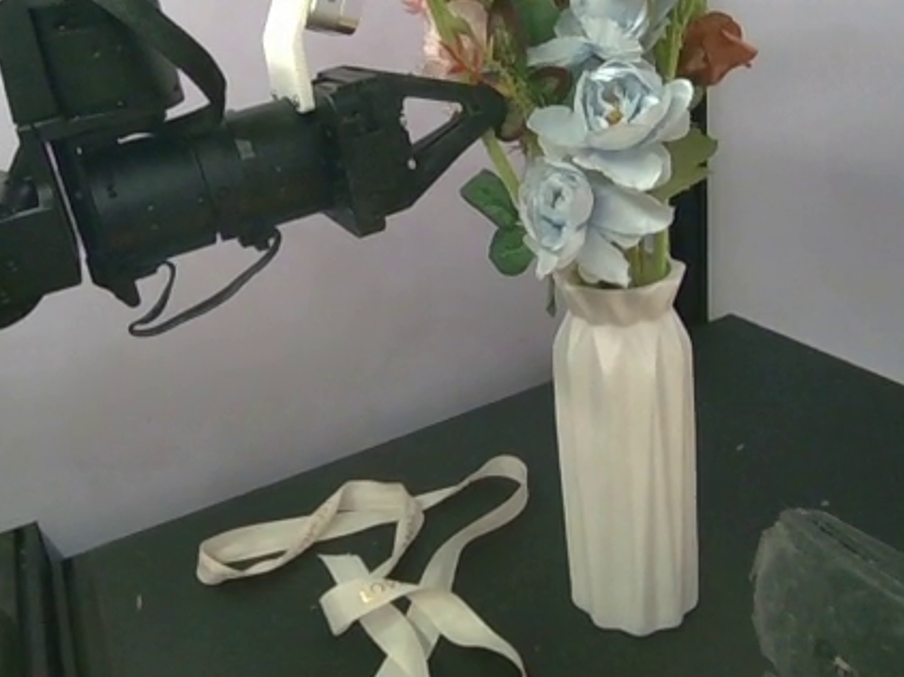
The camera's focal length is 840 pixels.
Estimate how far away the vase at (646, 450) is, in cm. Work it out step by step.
Actual size ~ 7.8 cm
Endpoints: (559, 454), (694, 448)
Size in the image = sqrt((694 - 559)**2 + (454 - 448)**2) = 135 px
Distance = focal length * actual size / size in the image = 840 * 7.8 / 135 = 48.5 cm
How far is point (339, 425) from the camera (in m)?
0.841
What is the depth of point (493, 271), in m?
0.860
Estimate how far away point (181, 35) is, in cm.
34.6
